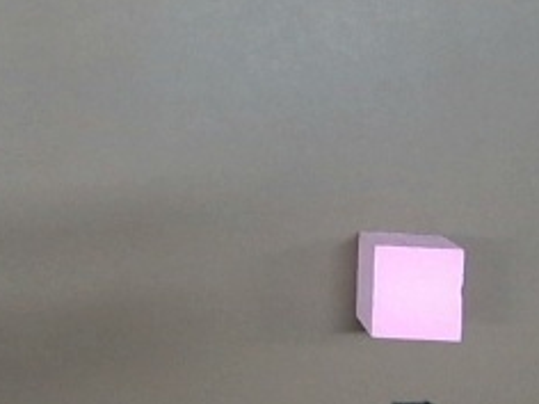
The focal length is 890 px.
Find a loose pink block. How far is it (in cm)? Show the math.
Pixel: (409, 288)
Edges: (408, 341), (411, 236)
Size in the image = sqrt((411 - 408)^2 + (341 - 236)^2) = 105 px
Actual size: about 6.9 cm
Depth = focal length * actual size / size in the image = 890 * 6.9 / 105 = 58.5 cm
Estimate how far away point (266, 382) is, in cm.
64.4
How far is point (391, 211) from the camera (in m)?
0.64
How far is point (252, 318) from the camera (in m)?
0.64
